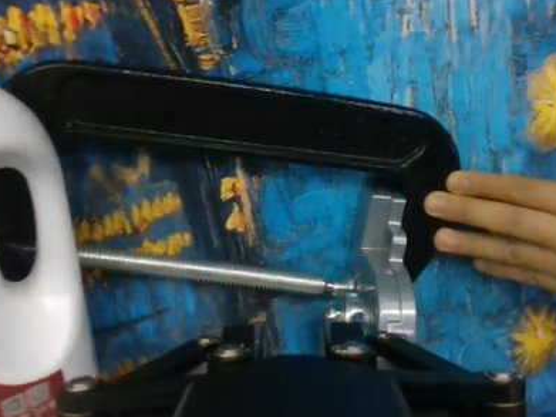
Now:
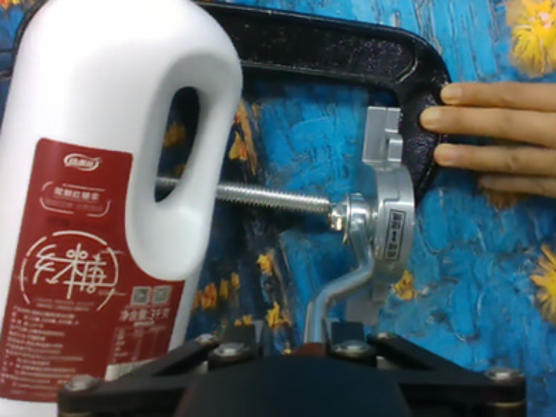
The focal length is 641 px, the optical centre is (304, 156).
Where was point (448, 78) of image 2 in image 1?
[457, 159]
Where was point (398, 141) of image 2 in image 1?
[402, 238]
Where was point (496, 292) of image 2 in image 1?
[477, 347]
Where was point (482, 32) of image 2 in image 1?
[499, 106]
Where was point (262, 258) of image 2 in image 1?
[256, 320]
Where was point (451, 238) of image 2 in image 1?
[441, 300]
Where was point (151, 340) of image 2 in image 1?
out of view
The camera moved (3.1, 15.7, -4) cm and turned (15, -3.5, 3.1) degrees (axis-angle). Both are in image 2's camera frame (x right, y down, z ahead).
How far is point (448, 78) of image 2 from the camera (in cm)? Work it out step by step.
In image 1: (457, 159)
Lens distortion: small
Corrected for the turn = (457, 159) rotated by (-15, 3.5, -3.1) degrees = (510, 322)
Disparity in y = 322 − 78 = 244 px
Pixels from centre = 322 − 156 = 166 px
Depth = (focal length × move down − pixels from centre × move ahead) ÷ disparity = (641 × 15.7 − 166 × (-4)) ÷ 244 = (10063.7 − (-664)) ÷ 244 = 10727.7 ÷ 244 = 44.0 cm
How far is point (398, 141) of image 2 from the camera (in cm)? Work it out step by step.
In image 1: (402, 238)
Lens distortion: small
Corrected for the turn = (402, 238) rotated by (-15, 3.5, -3.1) degrees = (461, 414)
Disparity in y = 414 − 141 = 273 px
Pixels from centre = 414 − 156 = 258 px
Depth = (focal length × move down − pixels from centre × move ahead) ÷ disparity = (641 × 15.7 − 258 × (-4)) ÷ 273 = (10063.7 − (-1032)) ÷ 273 = 11095.7 ÷ 273 = 40.6 cm
